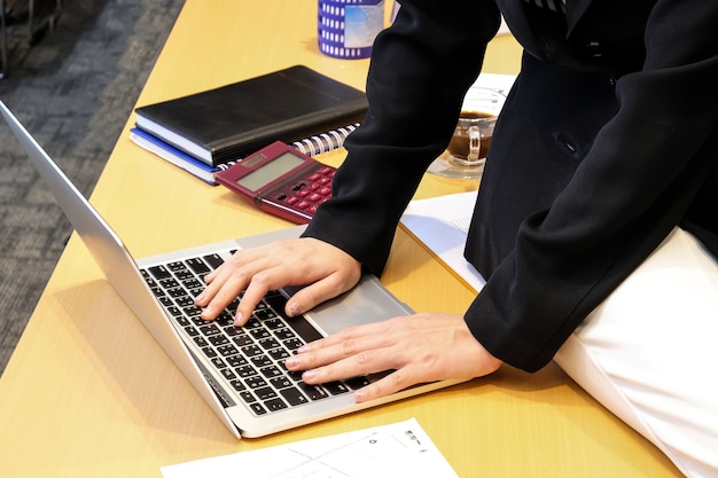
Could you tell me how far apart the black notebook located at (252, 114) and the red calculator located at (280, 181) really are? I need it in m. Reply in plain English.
In the real scene, the black notebook located at (252, 114) and the red calculator located at (280, 181) are separated by 0.14 m, point to point.
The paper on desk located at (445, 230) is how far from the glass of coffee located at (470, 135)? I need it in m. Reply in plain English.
Measured point to point, the glass of coffee located at (470, 135) and the paper on desk located at (445, 230) are 0.14 m apart.
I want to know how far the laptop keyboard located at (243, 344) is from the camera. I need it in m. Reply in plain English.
The camera sees the laptop keyboard located at (243, 344) at a depth of 1.35 m.
